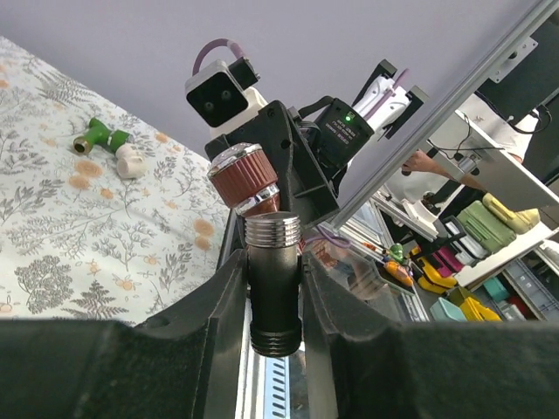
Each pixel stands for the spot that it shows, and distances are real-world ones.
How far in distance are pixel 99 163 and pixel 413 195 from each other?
1.315 metres

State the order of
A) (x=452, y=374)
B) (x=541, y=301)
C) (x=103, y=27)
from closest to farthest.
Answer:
(x=452, y=374)
(x=103, y=27)
(x=541, y=301)

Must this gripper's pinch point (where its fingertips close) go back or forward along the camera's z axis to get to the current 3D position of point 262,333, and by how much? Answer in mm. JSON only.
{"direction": "back", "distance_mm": 24}

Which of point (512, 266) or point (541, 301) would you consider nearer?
point (541, 301)

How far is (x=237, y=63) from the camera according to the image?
28.1 centimetres

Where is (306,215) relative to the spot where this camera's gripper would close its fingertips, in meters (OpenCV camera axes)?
(0.021, -0.018, 0.086)

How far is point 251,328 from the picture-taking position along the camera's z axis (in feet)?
0.427

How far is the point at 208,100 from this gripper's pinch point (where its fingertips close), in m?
0.184

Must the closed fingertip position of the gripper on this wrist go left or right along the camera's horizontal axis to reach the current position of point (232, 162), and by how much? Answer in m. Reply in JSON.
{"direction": "left", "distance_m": 0.024}

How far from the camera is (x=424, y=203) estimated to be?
148.8cm

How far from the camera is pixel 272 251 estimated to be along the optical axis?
120mm

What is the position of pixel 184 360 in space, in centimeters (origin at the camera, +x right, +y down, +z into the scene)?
(-1.4, 2.2, 5.0)

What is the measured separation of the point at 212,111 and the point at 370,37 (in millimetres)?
560

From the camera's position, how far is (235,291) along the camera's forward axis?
0.100 m

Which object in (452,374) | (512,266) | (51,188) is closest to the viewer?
(452,374)

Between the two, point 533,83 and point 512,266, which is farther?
point 512,266

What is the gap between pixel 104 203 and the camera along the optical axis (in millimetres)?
494

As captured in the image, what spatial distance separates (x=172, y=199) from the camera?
0.600 m

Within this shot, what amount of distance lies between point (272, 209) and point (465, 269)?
428.8cm

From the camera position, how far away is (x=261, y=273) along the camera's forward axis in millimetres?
123

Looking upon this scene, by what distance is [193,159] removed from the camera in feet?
2.444

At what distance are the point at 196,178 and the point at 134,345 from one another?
684 mm

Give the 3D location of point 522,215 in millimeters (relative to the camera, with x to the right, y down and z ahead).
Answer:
(2062, 10, 2870)

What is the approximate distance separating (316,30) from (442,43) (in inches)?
10.70

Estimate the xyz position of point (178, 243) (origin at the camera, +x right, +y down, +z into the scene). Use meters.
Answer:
(-0.160, 0.047, 0.528)

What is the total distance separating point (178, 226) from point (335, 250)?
1.394 feet

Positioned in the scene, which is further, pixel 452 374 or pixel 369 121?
pixel 369 121
